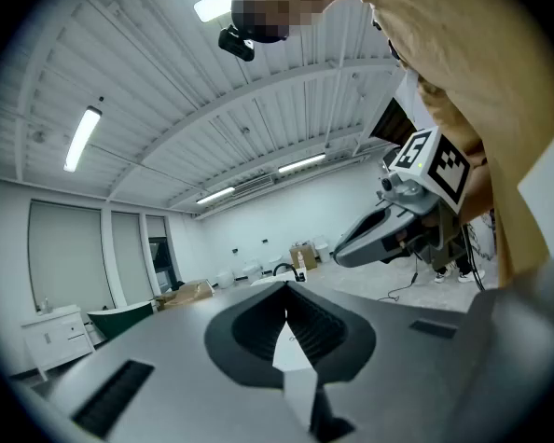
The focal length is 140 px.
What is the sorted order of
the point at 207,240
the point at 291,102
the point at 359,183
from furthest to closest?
1. the point at 207,240
2. the point at 359,183
3. the point at 291,102

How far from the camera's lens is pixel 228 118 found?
5.760ft

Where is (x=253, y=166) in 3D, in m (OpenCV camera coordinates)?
(-0.549, -1.251, 3.056)

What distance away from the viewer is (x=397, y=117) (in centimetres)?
210.3

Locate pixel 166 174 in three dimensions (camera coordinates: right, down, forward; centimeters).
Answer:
(-214.1, -87.3, 225.9)

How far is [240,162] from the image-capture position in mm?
3014

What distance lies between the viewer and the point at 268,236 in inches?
180.38

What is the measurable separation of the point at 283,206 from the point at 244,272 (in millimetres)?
2365

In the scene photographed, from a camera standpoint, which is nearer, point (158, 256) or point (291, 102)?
point (291, 102)

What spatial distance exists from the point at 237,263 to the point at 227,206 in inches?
77.37

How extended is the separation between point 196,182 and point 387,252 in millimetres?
3806

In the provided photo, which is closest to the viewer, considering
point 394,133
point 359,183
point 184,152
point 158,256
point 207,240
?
point 184,152

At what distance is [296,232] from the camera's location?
444.0 cm

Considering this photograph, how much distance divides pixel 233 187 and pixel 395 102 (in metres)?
4.31

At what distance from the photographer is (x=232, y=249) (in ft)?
15.61

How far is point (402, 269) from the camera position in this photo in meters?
1.71

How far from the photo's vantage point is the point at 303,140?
285.9cm

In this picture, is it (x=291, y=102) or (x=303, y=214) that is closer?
(x=291, y=102)

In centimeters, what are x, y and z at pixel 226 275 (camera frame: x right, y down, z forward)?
(-160.2, 171.2, 420.4)

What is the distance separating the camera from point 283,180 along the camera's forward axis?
438.2 centimetres

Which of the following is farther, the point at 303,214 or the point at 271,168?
the point at 303,214

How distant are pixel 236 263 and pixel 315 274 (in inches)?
111.68

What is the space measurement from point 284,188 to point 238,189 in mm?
1512
